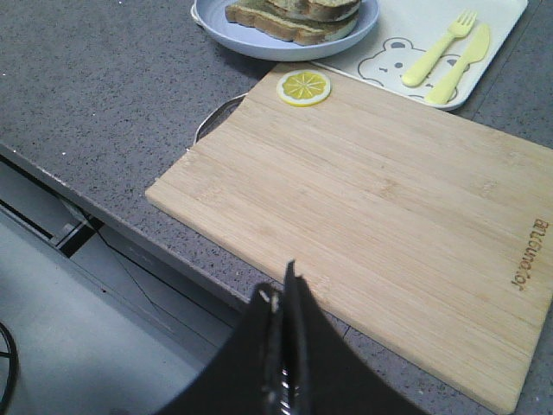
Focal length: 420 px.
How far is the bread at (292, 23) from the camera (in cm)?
52.2
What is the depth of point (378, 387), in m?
0.067
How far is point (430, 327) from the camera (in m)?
0.304
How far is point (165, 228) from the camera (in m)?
0.387
